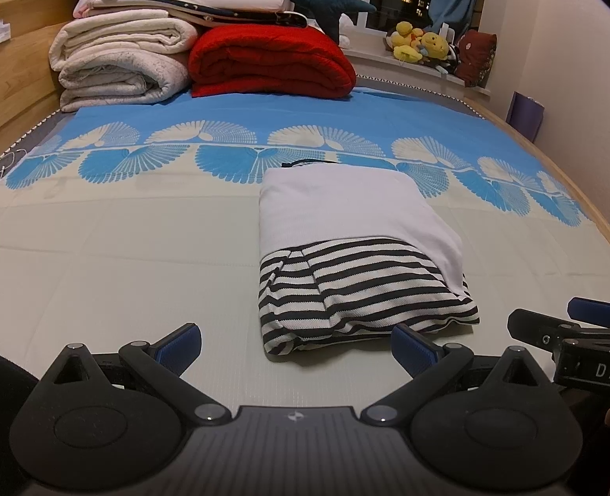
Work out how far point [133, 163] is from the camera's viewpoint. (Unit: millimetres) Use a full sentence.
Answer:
Seen from the camera, point [133, 163] lies at a depth of 508 mm.
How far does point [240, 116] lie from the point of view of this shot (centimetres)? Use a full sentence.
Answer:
Point [240, 116] is at a depth of 72.2 cm.
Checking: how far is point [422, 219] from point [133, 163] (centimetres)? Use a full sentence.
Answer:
The actual distance between point [422, 219] and point [133, 163] is close to 54.5 cm.
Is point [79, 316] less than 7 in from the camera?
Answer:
No
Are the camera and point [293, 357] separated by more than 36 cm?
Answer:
No
